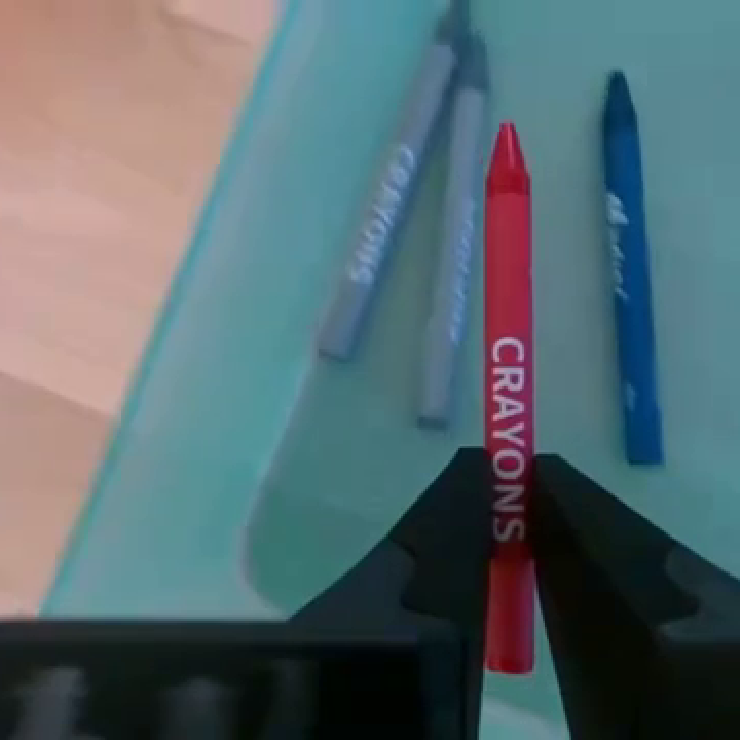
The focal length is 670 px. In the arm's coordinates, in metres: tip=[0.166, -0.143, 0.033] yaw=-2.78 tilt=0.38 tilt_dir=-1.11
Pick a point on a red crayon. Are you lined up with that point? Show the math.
Red crayon: at (504, 309)
Going straight down, the gripper lands at: (503, 447)
Error right in the image ≈ -0.002 m
Error up in the image ≈ 0.026 m
Image right, in the arm's axes = (cos(yaw), sin(yaw)) = (cos(-2.78), sin(-2.78)) = (-0.935, -0.354)
Image up, in the arm's axes = (-sin(yaw), cos(yaw)) = (0.354, -0.935)
Move = error right × image right + error up × image up = -0.002 × (-0.935, -0.354) + 0.026 × (0.354, -0.935) = (0.011, -0.024) m
New position = tip + move = (0.166, -0.143) + (0.011, -0.024) = (0.177, -0.167) m
Distance to move = √(0.011² + (-0.024)²) = 0.026 m
Lined up (within 0.02 m)? 0.026 ≥ 0.02, so no
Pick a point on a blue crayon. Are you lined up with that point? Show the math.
Blue crayon: at (627, 268)
Going straight down, the gripper lands at: (503, 447)
Error right in the image ≈ 0.029 m
Error up in the image ≈ 0.042 m
Image right, in the arm's axes = (cos(yaw), sin(yaw)) = (cos(-2.78), sin(-2.78)) = (-0.935, -0.354)
Image up, in the arm's axes = (-sin(yaw), cos(yaw)) = (0.354, -0.935)
Move = error right × image right + error up × image up = 0.029 × (-0.935, -0.354) + 0.042 × (0.354, -0.935) = (-0.012, -0.050) m
New position = tip + move = (0.166, -0.143) + (-0.012, -0.050) = (0.154, -0.193) m
Distance to move = √((-0.012)² + (-0.050)²) = 0.051 m
Lined up (within 0.02 m)? 0.051 ≥ 0.02, so no
